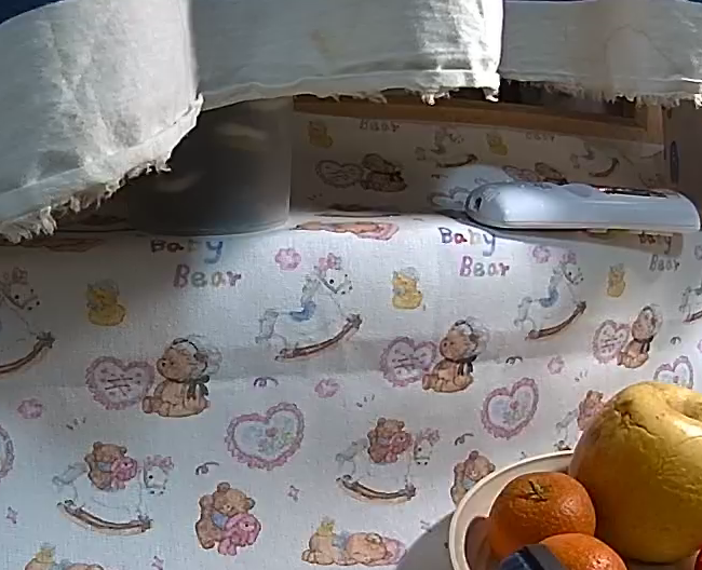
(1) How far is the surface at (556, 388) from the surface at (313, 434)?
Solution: I get 140 millimetres.
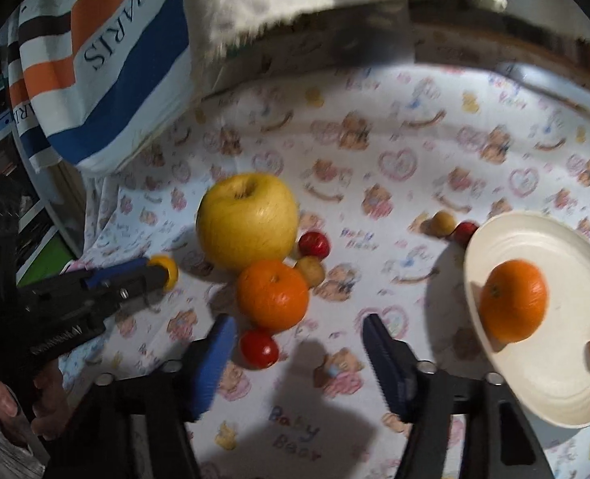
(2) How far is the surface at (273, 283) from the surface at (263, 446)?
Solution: I get 101 millimetres.
